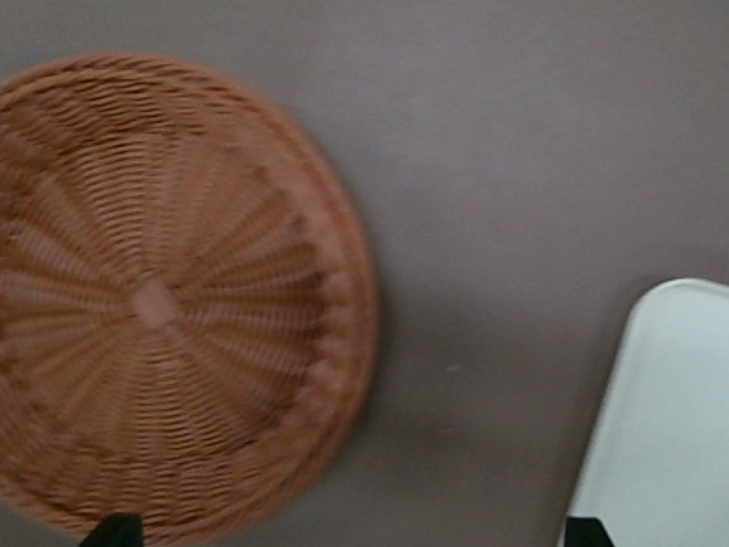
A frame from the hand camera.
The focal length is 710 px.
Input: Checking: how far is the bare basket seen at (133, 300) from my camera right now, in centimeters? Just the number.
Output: 46.6
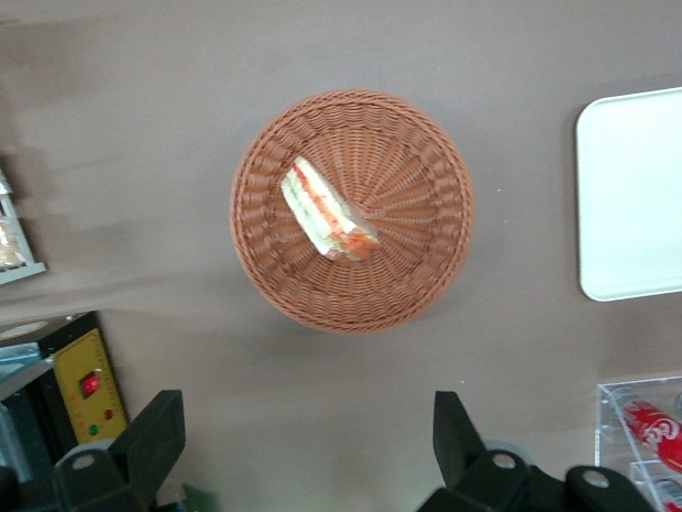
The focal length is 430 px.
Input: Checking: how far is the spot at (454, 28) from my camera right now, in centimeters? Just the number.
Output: 52.3
